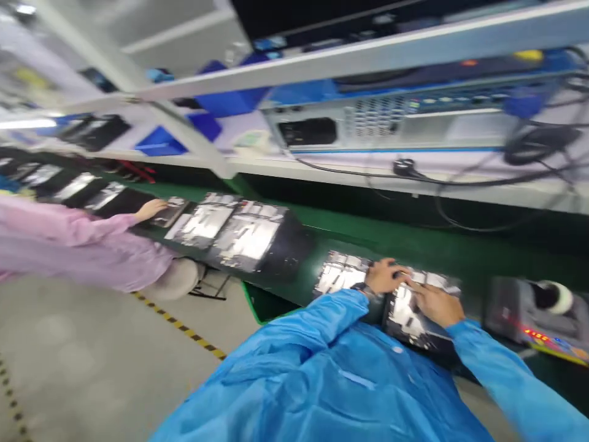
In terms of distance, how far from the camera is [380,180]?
1.250ft

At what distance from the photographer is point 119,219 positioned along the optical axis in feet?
2.654

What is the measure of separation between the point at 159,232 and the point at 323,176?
3.609ft

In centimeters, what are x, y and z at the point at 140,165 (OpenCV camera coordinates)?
(-77.1, -36.5, 94.8)

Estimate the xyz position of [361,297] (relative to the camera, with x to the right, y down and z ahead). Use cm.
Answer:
(16.2, 24.5, 46.8)

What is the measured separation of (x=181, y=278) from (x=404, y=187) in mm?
1374

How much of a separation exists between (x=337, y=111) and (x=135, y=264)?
125.4 centimetres

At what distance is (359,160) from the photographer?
0.388 m

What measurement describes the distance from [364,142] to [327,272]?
1.812 feet

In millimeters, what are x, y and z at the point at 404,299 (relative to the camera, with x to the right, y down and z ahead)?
(306, 290, 538)

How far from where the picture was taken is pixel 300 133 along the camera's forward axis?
44.4cm

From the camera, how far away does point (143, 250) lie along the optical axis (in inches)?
39.83

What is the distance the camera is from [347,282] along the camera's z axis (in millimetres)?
665

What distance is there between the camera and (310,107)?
0.364 m

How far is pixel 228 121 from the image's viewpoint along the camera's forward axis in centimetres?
66.0

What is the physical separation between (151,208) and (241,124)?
63.7 cm

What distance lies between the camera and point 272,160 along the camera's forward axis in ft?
1.529
